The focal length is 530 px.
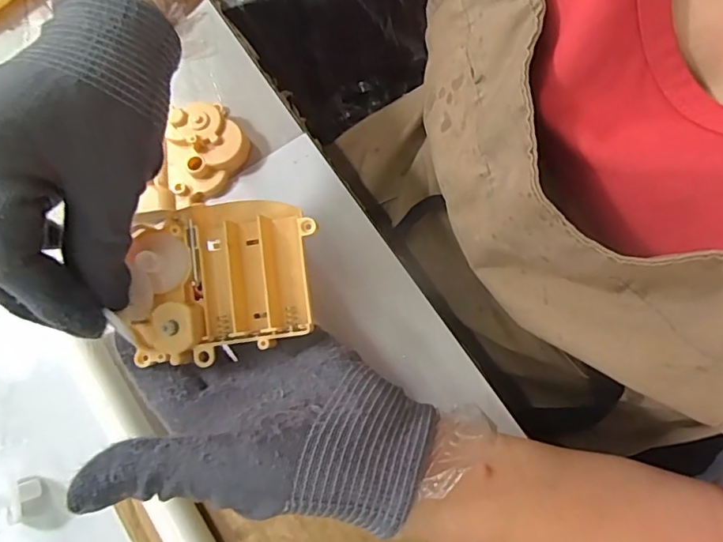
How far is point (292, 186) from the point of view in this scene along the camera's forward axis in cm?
34.6

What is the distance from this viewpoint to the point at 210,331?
254 mm

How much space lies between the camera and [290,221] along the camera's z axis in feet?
0.847

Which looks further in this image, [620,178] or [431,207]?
[431,207]

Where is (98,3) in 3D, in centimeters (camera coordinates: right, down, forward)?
(-10.2, -10.5, 21.9)

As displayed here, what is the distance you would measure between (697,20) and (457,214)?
0.124 metres

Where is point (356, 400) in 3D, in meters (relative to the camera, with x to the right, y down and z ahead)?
(-0.002, 0.053, 0.221)

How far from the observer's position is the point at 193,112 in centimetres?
34.3

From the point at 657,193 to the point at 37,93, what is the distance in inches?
8.86

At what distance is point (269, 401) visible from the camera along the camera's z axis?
22.8 cm

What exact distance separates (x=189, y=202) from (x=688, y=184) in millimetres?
276

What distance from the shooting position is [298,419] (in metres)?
0.212

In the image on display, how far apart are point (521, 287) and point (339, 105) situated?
1.617 feet

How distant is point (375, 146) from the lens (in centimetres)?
47.9

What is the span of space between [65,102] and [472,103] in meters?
0.164

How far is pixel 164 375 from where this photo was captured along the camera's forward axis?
0.258 m

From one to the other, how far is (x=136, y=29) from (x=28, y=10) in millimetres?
240

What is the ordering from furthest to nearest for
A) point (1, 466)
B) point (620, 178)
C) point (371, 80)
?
point (371, 80) → point (1, 466) → point (620, 178)

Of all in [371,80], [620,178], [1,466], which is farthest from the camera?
[371,80]

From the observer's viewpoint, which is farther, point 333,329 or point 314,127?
point 314,127

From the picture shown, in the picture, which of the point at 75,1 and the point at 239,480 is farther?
the point at 75,1

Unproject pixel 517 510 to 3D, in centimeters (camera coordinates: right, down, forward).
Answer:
(6.4, 9.9, 21.5)

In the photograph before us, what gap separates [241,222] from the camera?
0.863 ft
